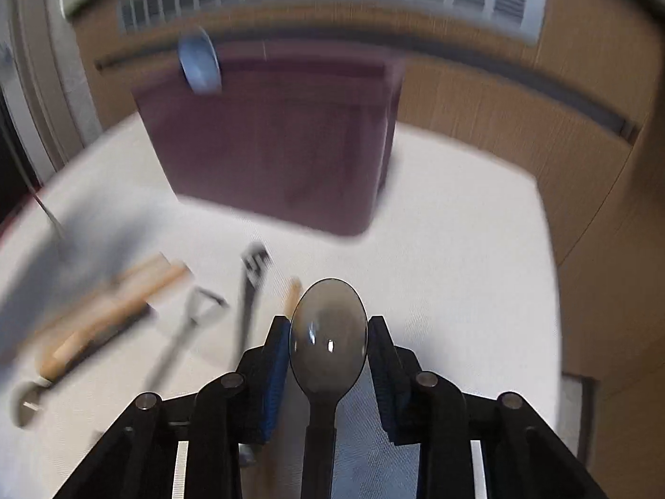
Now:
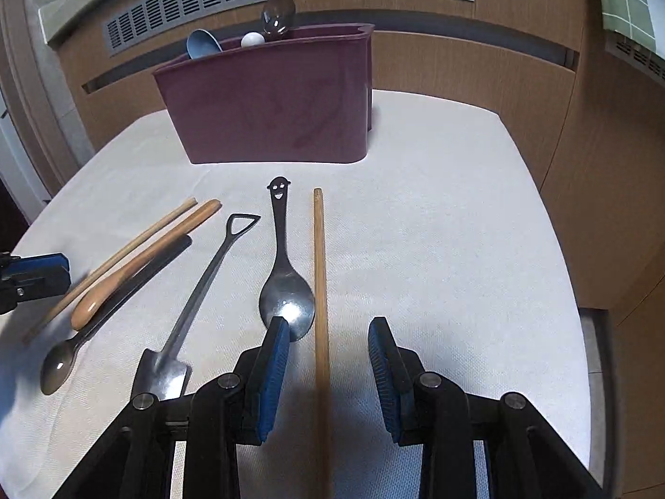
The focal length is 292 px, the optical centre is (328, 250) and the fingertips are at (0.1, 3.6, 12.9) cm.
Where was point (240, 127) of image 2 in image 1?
[229, 165]
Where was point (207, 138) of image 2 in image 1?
[190, 171]
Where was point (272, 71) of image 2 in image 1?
[270, 113]
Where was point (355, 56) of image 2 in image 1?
[371, 116]
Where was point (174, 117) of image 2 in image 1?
[155, 142]
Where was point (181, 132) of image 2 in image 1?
[162, 159]
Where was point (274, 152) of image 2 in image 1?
[265, 203]
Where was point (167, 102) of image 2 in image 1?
[147, 126]
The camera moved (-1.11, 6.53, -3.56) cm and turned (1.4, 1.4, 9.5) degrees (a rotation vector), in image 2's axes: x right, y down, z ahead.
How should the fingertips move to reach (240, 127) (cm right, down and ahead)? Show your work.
Match in image 1: (229, 165)
Lens distortion: too large to triangulate
Depth by eye: about 21.8 cm
Right of the camera: about -7.2 cm
Down from the camera: about -10.1 cm
Offset = (right, down, depth) - fingertips = (-7.2, -10.1, 21.8) - (0.1, 3.6, 12.9) = (-7.3, -13.7, 8.9) cm
Between the fingers? no
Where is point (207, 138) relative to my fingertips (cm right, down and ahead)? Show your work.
Match in image 1: (190, 171)
Lens distortion: too large to triangulate
Depth by eye: about 23.2 cm
Right of the camera: about -10.8 cm
Down from the camera: about -10.0 cm
Offset = (right, down, depth) - fingertips = (-10.8, -10.0, 23.2) - (0.1, 3.6, 12.9) = (-10.9, -13.6, 10.3) cm
Between the fingers? no
